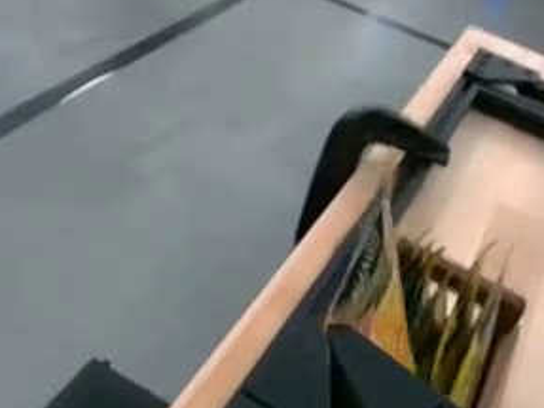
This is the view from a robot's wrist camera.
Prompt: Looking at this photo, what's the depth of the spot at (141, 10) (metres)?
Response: 2.372 m

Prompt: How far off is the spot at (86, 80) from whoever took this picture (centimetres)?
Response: 195.1 cm

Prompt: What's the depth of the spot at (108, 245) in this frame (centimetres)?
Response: 144.9 cm

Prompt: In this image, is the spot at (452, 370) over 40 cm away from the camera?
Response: no

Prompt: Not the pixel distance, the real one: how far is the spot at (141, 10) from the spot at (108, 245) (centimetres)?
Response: 124.5 cm

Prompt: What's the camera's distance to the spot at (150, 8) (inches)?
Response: 94.5 in

